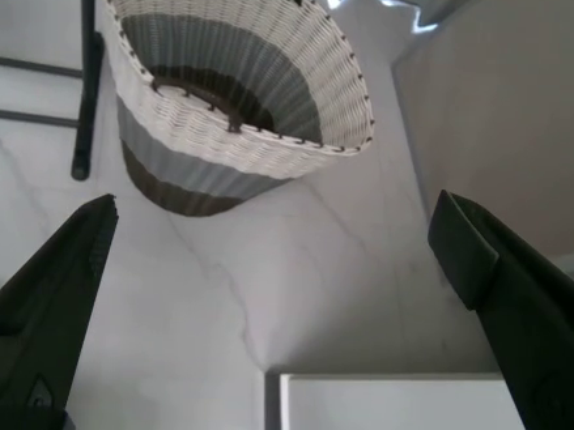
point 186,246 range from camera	98.4 centimeters
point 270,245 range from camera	107.3 centimeters
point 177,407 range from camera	86.7 centimeters
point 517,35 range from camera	114.3 centimeters
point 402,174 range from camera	134.4 centimeters
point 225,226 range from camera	103.9 centimeters
